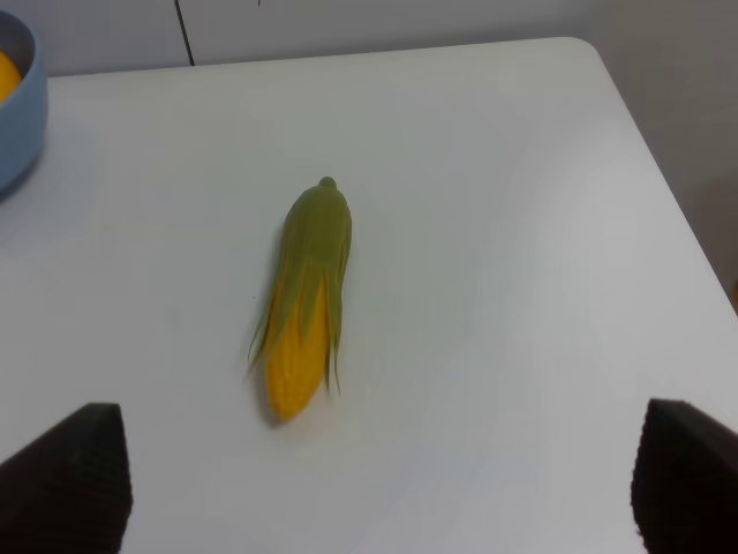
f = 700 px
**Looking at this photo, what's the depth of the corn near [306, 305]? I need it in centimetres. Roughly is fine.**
44cm.

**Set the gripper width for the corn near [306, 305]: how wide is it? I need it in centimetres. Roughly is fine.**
5cm.

